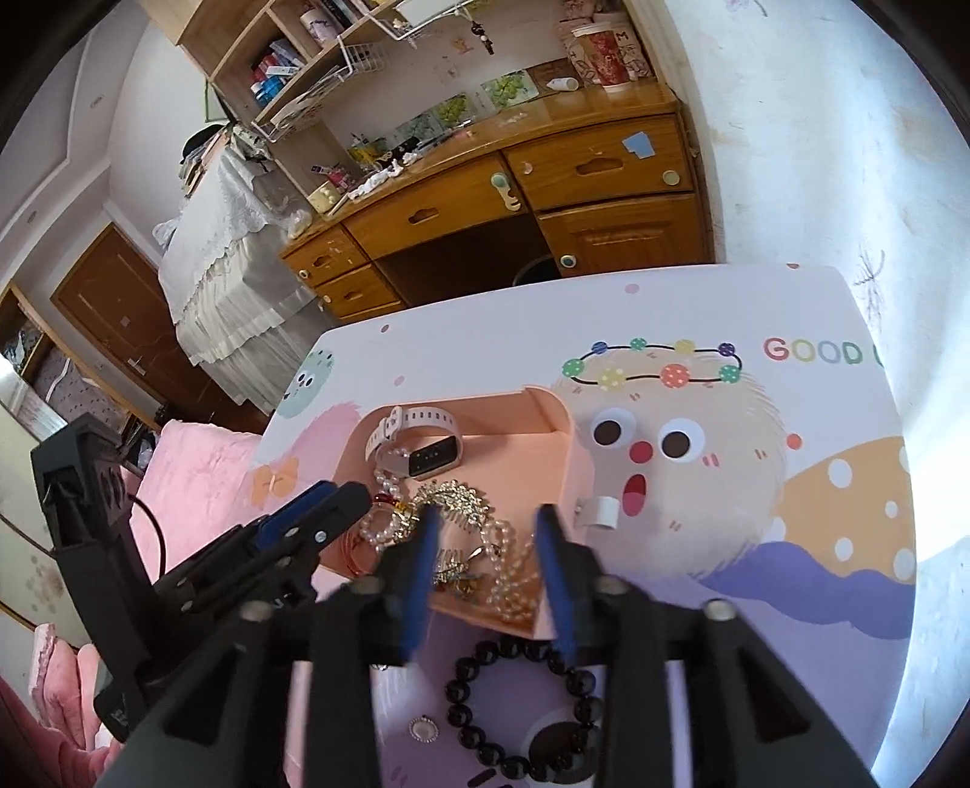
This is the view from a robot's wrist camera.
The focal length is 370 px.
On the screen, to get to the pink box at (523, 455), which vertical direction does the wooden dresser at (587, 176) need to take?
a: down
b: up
a
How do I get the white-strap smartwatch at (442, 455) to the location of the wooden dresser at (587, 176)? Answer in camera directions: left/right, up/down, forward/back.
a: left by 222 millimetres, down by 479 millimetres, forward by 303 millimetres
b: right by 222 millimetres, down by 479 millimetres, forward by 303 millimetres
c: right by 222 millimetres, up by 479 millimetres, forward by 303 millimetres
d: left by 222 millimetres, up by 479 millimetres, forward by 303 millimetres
c
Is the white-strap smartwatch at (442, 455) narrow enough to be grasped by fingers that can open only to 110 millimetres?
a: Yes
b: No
a
